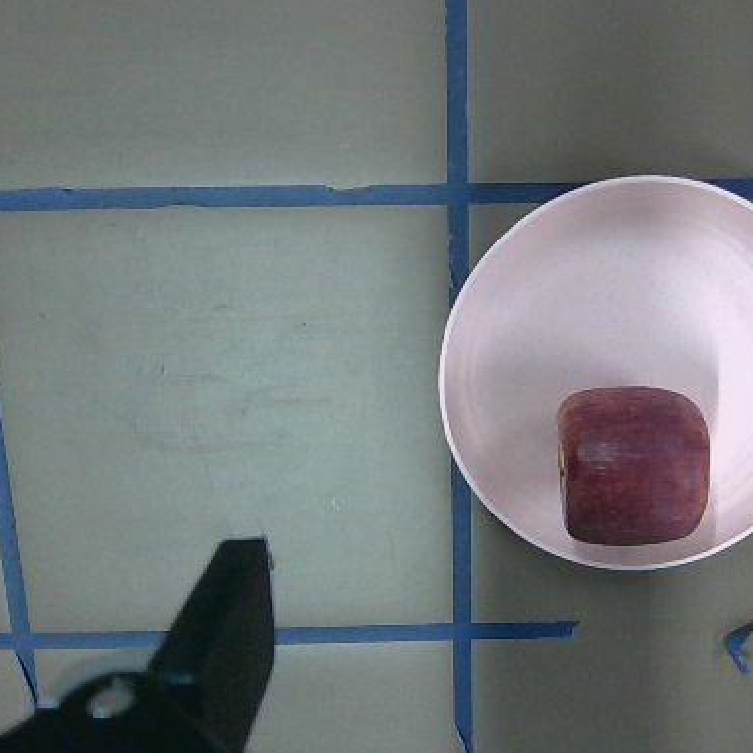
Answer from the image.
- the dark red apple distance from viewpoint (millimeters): 402
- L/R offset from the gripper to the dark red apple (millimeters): 50 to the right
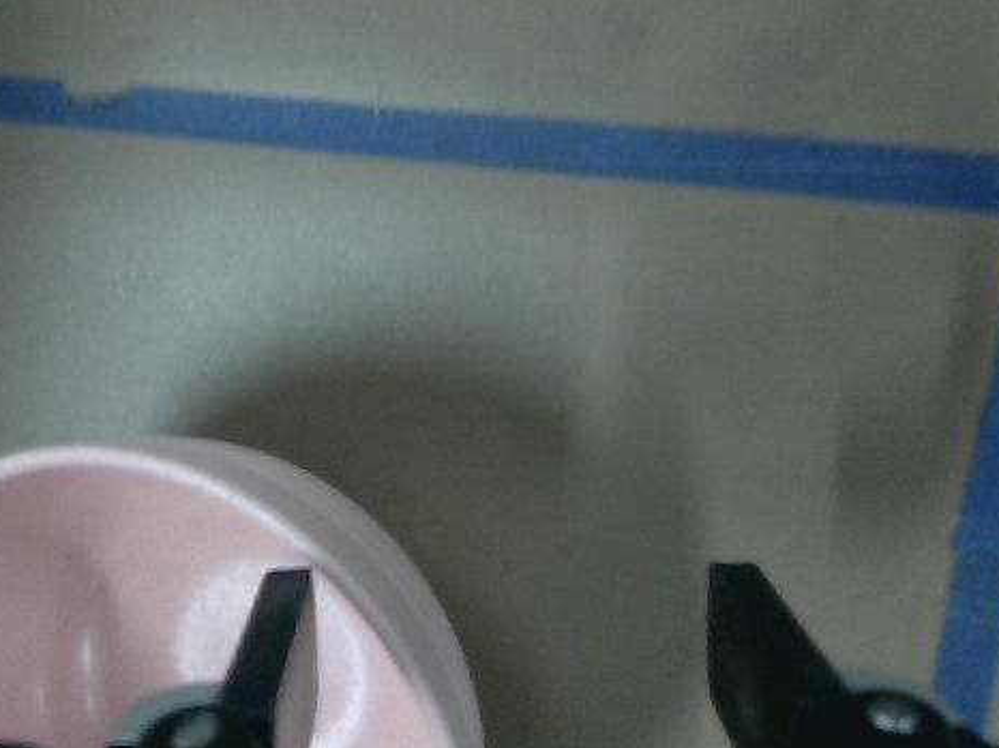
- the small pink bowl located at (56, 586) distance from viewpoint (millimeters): 211
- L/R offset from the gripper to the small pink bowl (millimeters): 92 to the left
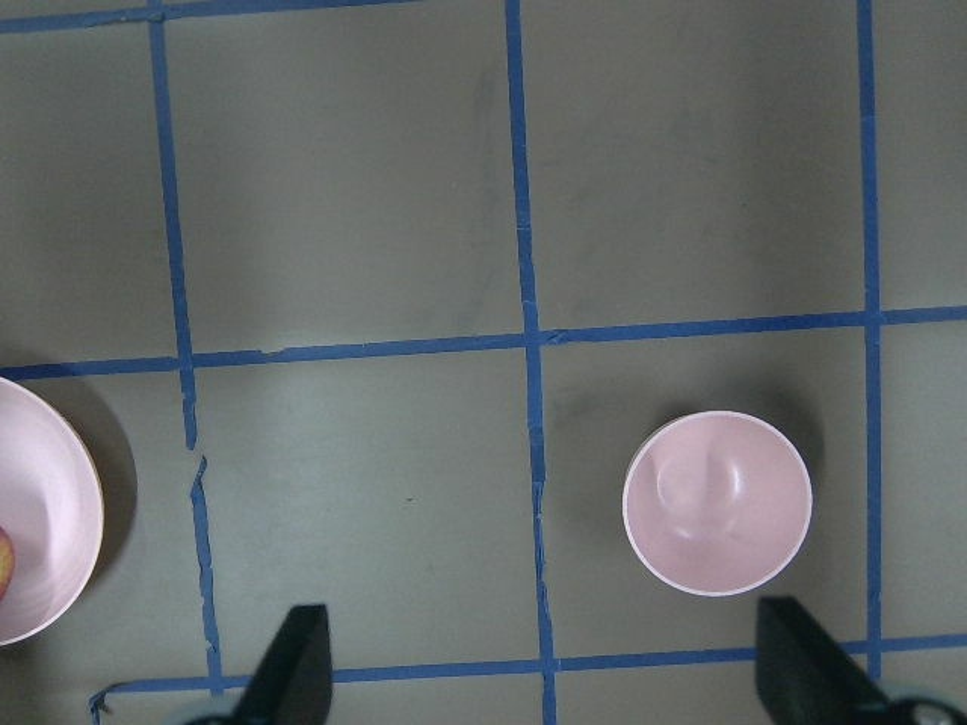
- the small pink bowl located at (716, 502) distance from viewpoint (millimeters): 497
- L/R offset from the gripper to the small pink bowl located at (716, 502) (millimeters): 148 to the right
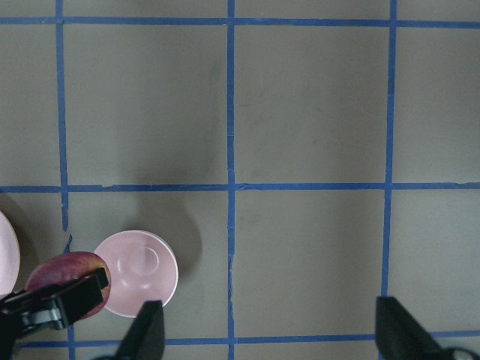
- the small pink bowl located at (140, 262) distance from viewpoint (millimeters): 526
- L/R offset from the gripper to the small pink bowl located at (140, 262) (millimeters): 167 to the left
